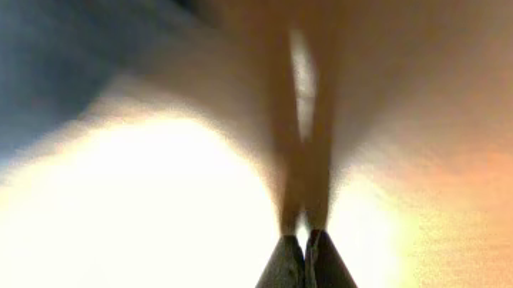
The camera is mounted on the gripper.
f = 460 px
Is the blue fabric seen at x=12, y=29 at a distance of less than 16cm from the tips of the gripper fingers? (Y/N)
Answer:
Y.
